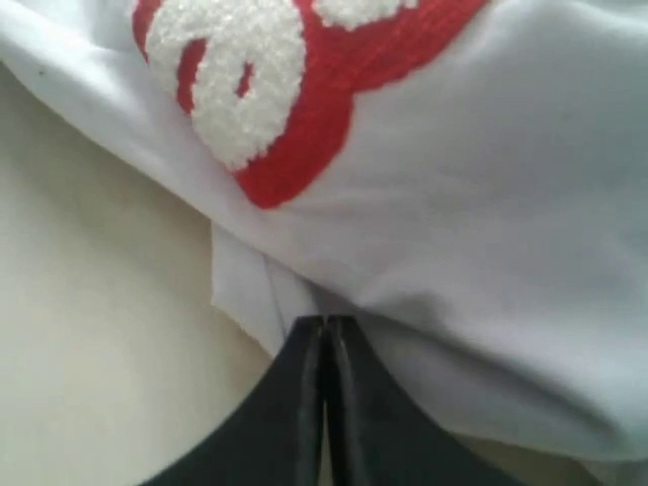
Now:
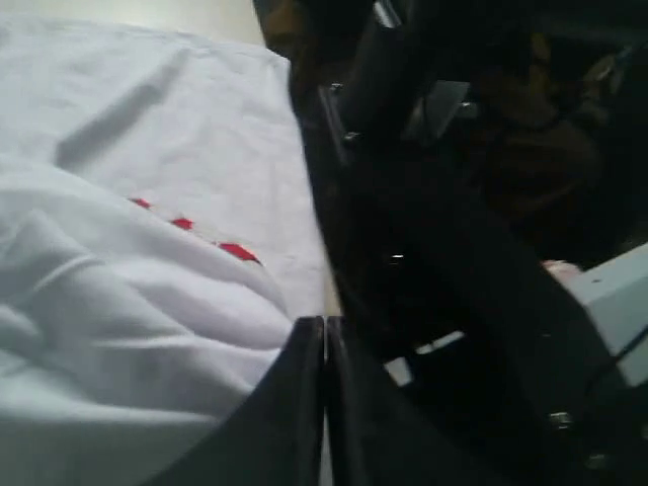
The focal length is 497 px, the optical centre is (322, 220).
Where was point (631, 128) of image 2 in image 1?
out of view
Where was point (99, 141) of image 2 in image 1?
out of view
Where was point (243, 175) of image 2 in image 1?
out of view
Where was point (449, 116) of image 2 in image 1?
out of view
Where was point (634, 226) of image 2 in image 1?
out of view
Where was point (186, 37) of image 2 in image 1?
out of view
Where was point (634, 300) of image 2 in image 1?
out of view
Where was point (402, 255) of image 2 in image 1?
out of view
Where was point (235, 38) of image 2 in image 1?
out of view
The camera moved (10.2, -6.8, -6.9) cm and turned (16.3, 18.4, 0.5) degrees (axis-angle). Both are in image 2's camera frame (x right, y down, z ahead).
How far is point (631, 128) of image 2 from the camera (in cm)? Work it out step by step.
Match in image 1: out of view, so can't triangulate
Estimated depth ~ 103.2 cm
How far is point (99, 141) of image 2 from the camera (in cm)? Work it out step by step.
Match in image 1: out of view, so can't triangulate
Estimated depth ~ 35.5 cm
